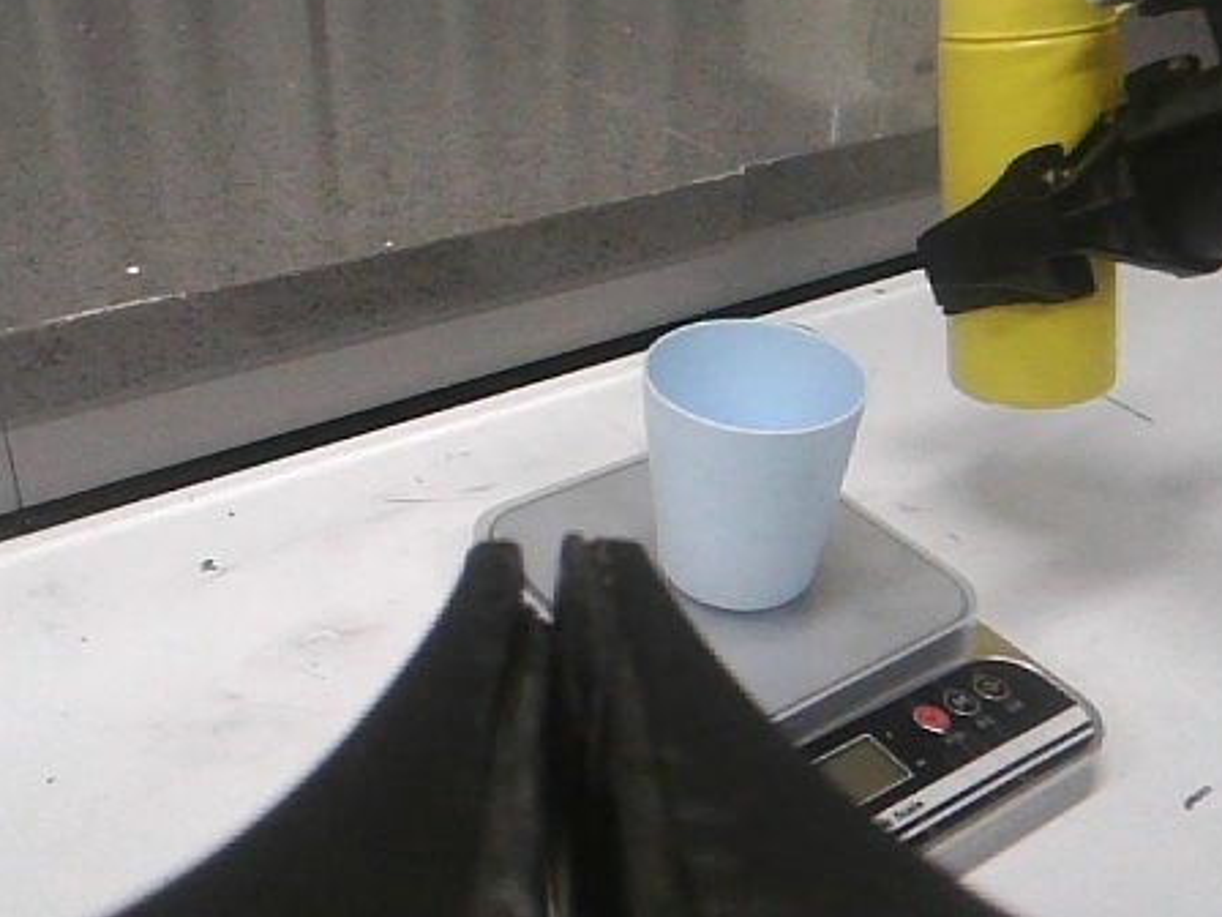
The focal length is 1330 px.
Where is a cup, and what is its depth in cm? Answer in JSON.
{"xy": [754, 399], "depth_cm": 48.4}
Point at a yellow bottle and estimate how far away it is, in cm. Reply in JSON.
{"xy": [1026, 50], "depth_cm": 47.1}
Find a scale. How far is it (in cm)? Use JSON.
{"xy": [934, 721], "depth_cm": 44.9}
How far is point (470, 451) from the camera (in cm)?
63.2
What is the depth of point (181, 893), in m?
0.065
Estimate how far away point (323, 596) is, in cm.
53.6
